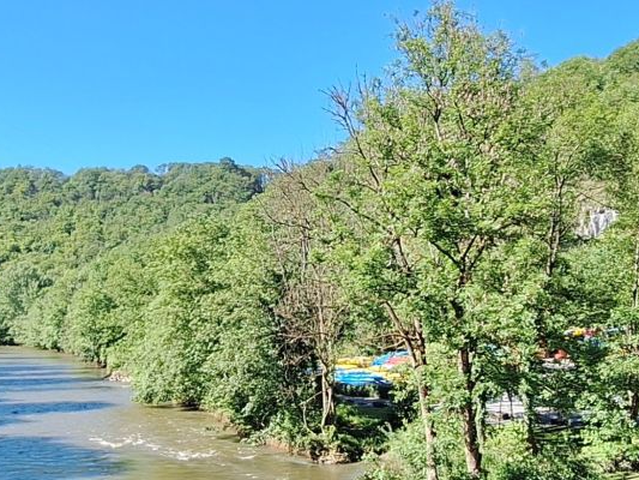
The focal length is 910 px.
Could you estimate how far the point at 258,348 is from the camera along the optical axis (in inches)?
1092

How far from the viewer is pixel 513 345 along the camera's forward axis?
1327 centimetres

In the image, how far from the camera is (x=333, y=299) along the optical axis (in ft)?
85.5

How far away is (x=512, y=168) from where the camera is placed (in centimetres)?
1335

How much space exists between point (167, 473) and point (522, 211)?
14999mm

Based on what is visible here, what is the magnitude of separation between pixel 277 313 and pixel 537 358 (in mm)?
15066

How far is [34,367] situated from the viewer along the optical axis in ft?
218

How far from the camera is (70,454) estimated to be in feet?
89.7

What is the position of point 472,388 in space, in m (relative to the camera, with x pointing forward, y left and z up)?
(13.43, -2.20, -2.16)

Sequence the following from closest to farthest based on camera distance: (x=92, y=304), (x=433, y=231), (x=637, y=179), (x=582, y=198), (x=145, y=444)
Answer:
(x=433, y=231), (x=582, y=198), (x=637, y=179), (x=145, y=444), (x=92, y=304)

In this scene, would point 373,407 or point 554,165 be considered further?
point 373,407

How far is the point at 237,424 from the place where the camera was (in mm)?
30052

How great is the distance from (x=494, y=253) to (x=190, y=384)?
1968 cm

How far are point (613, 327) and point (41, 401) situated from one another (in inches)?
1248

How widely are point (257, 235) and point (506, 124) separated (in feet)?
61.5

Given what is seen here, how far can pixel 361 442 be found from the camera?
2624cm

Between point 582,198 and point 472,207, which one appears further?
point 582,198

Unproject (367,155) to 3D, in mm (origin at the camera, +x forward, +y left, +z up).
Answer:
(14707, -728, 1362)

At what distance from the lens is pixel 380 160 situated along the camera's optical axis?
46.5 ft

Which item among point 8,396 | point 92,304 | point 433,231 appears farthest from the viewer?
point 92,304

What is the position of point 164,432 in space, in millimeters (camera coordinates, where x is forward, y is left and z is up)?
(31762, 5552, -6805)

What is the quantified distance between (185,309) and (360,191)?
1912 cm

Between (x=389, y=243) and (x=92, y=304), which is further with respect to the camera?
(x=92, y=304)
